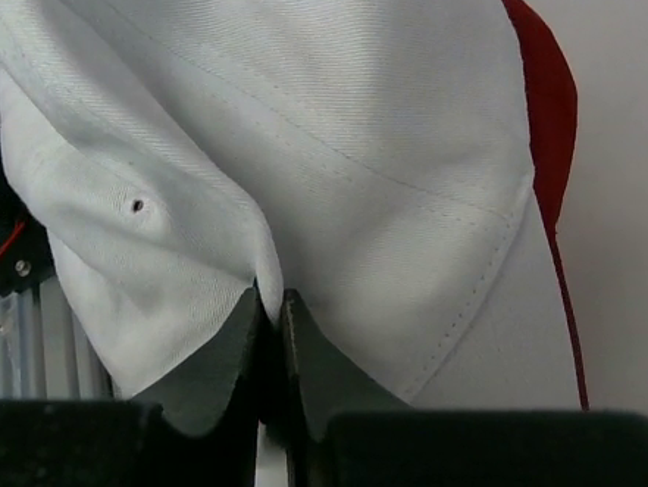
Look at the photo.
Comparing point (623, 403) and point (85, 262), the more distant object is point (623, 403).
Taking depth into account, point (85, 262) and the white hat at (246, 96) are 67mm apart.
The z-distance from the camera to the white hat at (246, 96) is 160mm.
Comparing how far point (257, 255) and point (431, 65) are from the camera, the nearer is point (257, 255).
